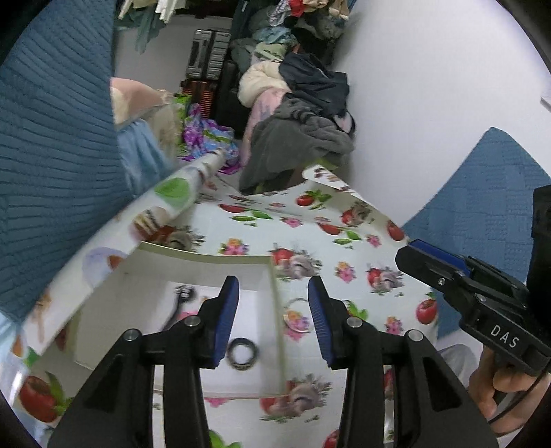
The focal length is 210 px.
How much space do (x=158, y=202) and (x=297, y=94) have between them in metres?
0.814

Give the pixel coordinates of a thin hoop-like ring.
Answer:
[297, 315]

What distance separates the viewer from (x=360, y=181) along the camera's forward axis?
894mm

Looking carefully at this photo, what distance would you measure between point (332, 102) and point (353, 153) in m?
0.272

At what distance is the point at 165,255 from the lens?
25.2cm

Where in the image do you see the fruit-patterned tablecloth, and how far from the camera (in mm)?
(344, 248), 485 mm

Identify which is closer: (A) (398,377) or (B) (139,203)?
(A) (398,377)

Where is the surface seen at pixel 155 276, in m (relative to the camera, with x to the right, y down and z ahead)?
(-0.189, 0.076, 0.298)

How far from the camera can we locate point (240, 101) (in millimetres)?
1157

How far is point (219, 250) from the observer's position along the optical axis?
38.4 cm

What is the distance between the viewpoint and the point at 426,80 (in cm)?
48.8

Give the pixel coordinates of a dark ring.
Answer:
(242, 354)

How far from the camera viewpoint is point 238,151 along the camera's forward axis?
1.264m

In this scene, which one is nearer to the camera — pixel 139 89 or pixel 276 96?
pixel 139 89

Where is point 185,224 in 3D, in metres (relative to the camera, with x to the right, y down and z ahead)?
(-0.175, -0.009, 0.399)

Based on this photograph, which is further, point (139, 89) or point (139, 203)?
point (139, 89)

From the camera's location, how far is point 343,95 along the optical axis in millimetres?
827

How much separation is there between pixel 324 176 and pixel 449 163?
16.40 inches

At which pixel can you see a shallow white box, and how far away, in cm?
[271, 293], 26.0 cm

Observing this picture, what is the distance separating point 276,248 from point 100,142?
0.384m

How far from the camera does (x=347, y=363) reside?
0.210 ft
